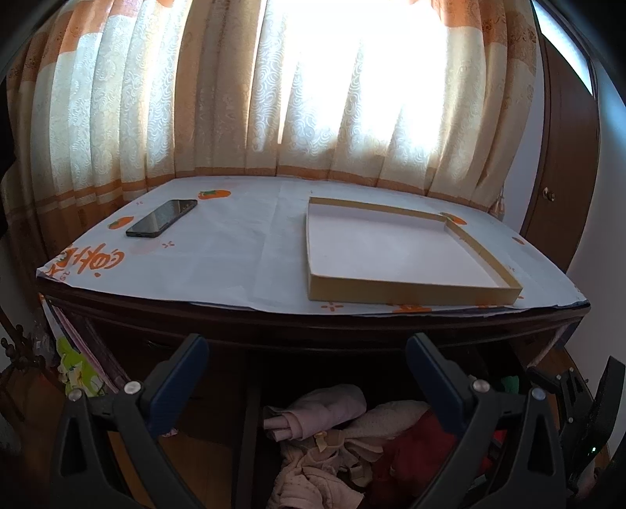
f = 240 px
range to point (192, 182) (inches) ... 22.4
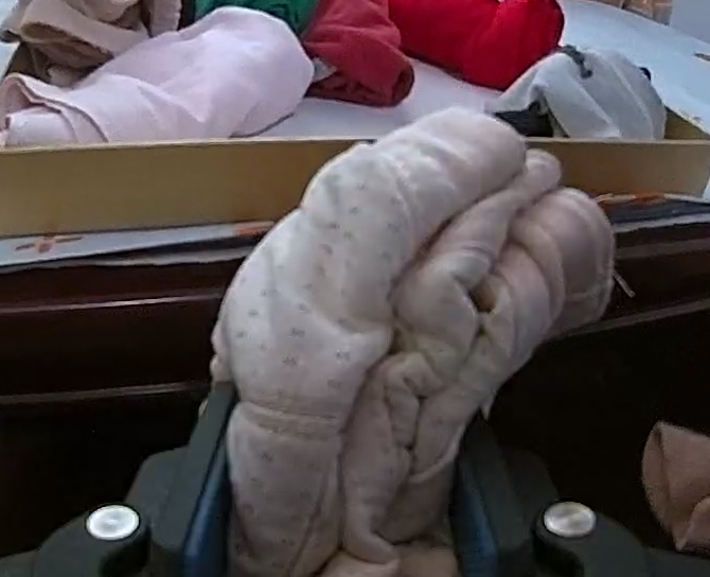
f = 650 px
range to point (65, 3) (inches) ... 9.1
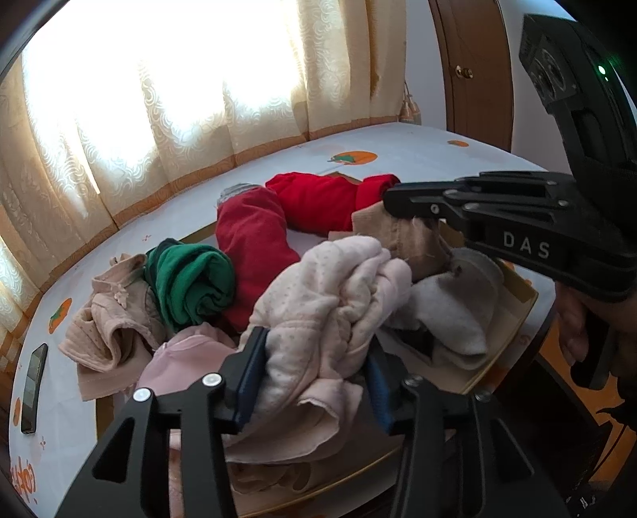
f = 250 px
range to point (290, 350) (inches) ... 3.6
